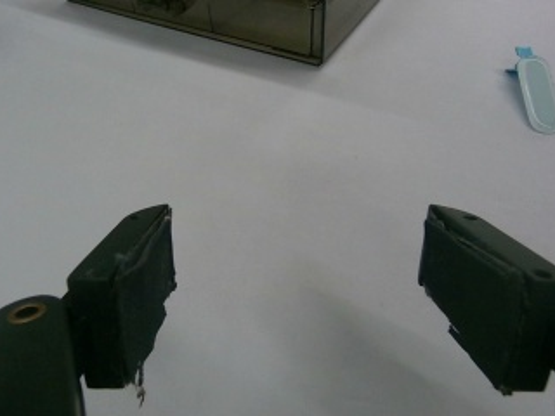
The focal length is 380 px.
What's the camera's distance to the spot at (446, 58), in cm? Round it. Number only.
22
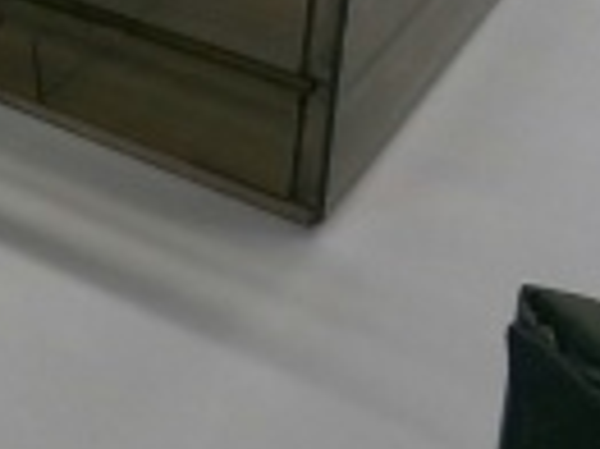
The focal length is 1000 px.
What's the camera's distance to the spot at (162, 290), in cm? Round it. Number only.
21
